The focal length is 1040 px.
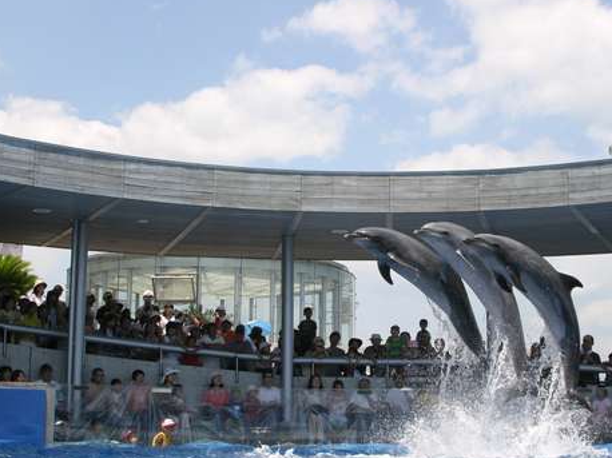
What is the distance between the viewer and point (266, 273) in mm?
27511

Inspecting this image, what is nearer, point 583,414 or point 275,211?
point 583,414

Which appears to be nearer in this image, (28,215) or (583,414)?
(583,414)

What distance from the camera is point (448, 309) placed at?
13.8m

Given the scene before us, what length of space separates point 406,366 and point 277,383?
2271 millimetres

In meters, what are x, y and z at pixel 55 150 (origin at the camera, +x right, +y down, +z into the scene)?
(-3.64, -1.14, 15.20)

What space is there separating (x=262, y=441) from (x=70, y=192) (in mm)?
4625

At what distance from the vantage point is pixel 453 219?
1745 centimetres

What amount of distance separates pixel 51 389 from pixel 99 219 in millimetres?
4885

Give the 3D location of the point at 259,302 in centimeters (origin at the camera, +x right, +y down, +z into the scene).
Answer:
(-121, 193, 2743)

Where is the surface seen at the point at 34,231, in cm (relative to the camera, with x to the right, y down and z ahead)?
(-502, 5, 1936)

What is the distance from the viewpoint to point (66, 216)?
1771 cm

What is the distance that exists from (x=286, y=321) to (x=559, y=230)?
201 inches

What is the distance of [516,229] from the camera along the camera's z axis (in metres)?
18.3

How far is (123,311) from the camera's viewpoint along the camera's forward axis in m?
18.5

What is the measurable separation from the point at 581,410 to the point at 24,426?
7.24m

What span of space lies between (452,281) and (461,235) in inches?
33.1

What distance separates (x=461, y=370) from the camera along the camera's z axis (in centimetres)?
1453

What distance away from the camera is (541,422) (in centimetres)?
1336

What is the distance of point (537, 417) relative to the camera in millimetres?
13432

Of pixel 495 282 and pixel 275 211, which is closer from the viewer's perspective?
pixel 495 282
